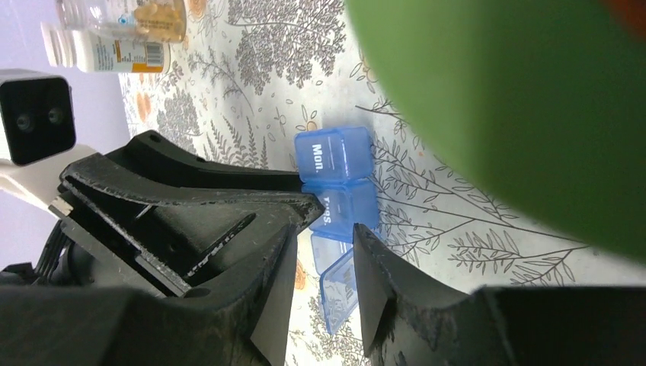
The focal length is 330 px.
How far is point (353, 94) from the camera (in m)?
0.176
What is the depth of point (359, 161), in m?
0.168
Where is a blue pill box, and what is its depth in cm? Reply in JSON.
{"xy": [333, 149], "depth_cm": 16.5}
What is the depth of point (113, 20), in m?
0.284
